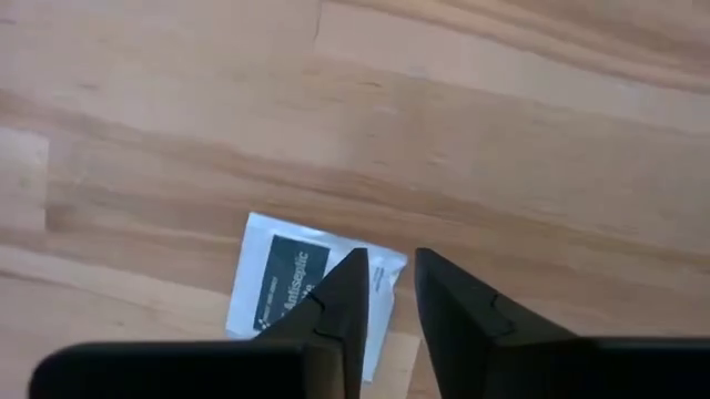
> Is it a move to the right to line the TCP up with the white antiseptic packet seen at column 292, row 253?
No
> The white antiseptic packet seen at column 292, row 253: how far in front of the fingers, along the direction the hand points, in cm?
Approximately 1.7 cm
